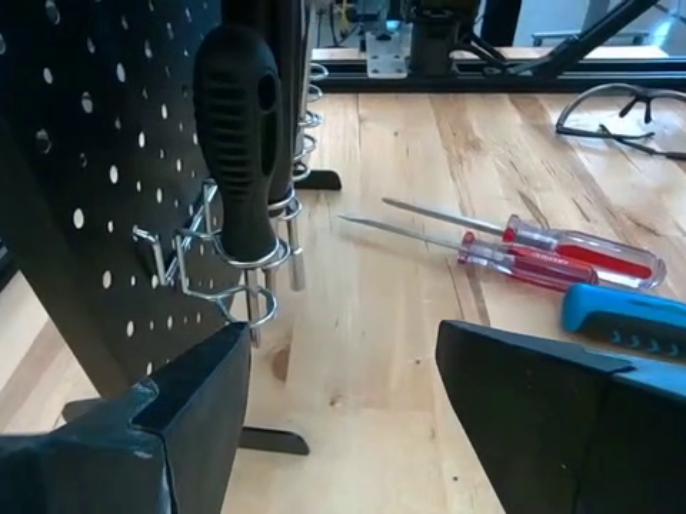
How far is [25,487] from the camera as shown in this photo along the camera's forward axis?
34mm

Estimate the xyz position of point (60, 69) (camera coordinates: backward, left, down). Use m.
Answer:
(-0.124, 0.079, -0.053)

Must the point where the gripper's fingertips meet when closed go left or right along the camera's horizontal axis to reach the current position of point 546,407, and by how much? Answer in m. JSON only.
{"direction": "right", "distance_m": 0.028}

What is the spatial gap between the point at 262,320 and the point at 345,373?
0.320ft

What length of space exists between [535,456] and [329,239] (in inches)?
12.55

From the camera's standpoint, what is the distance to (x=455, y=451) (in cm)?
25.1

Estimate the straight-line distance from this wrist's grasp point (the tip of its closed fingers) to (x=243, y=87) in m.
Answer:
0.079

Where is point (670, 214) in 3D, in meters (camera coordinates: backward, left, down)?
(-0.415, -0.281, -0.036)

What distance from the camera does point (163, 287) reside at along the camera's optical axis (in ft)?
0.648

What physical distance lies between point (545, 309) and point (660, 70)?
49.9 centimetres

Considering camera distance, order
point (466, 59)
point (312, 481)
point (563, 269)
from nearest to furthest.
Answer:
point (312, 481) < point (563, 269) < point (466, 59)

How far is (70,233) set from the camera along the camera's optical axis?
0.436ft

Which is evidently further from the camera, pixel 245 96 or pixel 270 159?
pixel 270 159

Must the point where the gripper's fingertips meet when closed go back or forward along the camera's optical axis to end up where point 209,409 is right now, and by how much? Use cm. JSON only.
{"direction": "back", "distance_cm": 3.9}

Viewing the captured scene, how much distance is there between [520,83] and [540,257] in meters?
0.361

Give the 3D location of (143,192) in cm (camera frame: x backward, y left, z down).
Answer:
(-17.5, 7.8, -2.5)

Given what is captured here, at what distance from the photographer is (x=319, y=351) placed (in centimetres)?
29.9

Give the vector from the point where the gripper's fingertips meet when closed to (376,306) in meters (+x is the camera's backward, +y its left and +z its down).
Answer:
(-0.221, -0.021, 0.015)

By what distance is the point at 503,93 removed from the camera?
0.613 metres

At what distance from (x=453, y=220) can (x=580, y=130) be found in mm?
231

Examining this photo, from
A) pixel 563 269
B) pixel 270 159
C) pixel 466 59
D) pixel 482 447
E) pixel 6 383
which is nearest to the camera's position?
pixel 482 447

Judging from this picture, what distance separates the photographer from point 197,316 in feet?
0.780

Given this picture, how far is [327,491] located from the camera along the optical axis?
233 millimetres

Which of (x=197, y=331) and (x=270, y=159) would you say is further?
(x=197, y=331)

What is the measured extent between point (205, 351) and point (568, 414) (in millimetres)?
59

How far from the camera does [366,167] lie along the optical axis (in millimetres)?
474

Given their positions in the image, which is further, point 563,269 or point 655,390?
point 563,269
